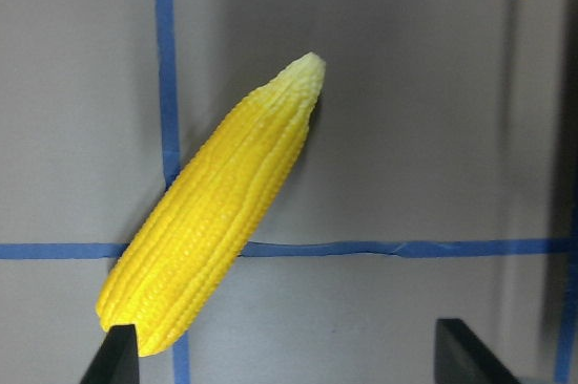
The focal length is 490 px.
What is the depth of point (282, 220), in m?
0.292
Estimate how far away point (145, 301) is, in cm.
25.6
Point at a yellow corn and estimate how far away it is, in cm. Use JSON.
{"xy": [215, 210], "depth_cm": 24.4}
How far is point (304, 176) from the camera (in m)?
0.286
